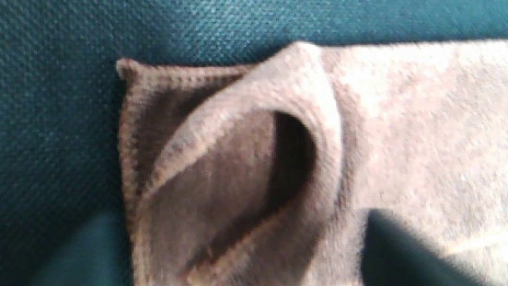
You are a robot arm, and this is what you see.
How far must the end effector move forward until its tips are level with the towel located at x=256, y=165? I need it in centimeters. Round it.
1 cm
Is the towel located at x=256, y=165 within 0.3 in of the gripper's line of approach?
No
